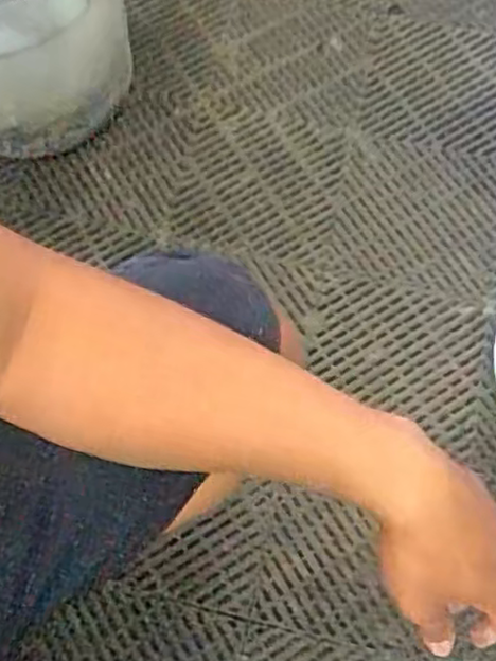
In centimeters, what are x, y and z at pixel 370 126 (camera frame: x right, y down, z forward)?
(15.8, -26.5, 99.1)

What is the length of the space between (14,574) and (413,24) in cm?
82.5

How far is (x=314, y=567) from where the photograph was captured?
0.82 m

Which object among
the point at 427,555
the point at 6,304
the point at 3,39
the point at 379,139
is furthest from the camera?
the point at 379,139

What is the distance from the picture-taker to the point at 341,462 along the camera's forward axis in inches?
16.07

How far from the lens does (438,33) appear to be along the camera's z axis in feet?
3.34

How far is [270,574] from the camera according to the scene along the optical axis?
81.5 cm

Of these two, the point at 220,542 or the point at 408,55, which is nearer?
the point at 220,542

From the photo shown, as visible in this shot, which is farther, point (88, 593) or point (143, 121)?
point (143, 121)

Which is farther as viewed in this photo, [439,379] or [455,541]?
[439,379]

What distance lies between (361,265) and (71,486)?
1.373ft

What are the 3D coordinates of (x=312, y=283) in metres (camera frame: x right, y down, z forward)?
(0.076, -0.057, 0.922)

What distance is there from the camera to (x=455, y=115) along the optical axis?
1.00 meters

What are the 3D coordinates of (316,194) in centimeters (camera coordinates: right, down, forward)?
(8.5, -16.9, 95.2)

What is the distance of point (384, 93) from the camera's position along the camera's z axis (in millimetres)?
997

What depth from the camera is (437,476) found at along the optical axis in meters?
0.42

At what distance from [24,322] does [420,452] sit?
22.0 centimetres

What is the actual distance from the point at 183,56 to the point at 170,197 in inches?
7.58

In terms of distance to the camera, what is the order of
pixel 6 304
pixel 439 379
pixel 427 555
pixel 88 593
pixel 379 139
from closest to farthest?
pixel 6 304
pixel 427 555
pixel 88 593
pixel 439 379
pixel 379 139

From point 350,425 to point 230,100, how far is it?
67.9 centimetres

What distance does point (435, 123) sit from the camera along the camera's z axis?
99.3cm

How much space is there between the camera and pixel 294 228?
946mm

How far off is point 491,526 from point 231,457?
0.537 feet
